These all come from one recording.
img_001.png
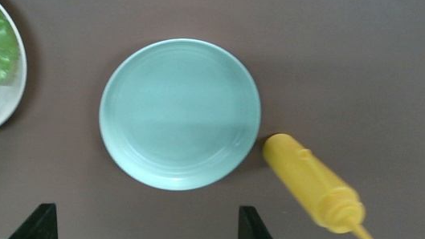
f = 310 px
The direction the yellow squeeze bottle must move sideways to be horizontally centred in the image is left.
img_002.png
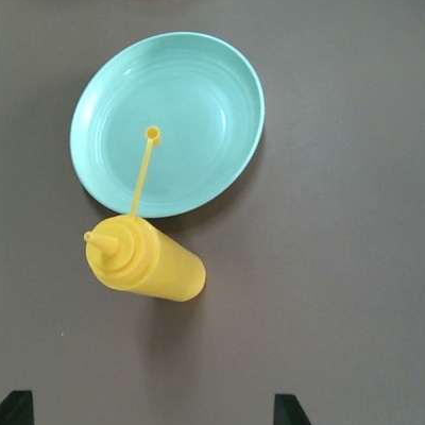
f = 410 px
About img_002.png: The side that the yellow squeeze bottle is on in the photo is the left.
